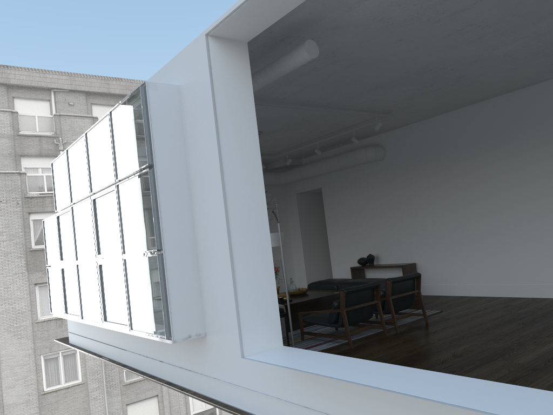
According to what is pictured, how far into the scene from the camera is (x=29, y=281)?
44.8ft

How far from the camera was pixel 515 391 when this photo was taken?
206cm

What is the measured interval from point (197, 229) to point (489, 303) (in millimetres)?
5150

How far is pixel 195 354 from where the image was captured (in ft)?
15.1

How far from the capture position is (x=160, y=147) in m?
4.36

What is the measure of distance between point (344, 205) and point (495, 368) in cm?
649

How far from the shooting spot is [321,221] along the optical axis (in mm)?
12254

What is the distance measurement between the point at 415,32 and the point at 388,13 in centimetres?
63

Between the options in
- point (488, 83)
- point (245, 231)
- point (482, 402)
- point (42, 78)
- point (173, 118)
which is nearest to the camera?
point (482, 402)

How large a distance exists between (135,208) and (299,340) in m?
16.1

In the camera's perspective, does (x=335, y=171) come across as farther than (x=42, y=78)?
No

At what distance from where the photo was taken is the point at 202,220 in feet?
14.3

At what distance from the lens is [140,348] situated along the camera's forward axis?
18.8 ft

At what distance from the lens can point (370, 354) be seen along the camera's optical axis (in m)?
5.22

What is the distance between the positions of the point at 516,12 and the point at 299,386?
393cm

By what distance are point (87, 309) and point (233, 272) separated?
21.8m

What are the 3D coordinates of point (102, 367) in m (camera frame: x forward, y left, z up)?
(14.55, 5.27, -4.86)

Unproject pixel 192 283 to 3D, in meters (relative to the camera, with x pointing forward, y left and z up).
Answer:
(4.39, 0.77, -0.70)

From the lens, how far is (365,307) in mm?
5954

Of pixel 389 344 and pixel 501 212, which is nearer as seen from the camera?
pixel 389 344

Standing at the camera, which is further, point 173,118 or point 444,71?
point 444,71

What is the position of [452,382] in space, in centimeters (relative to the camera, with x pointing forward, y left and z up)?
(227, -83, -83)

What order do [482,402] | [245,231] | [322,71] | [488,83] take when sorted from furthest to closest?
[488,83]
[322,71]
[245,231]
[482,402]
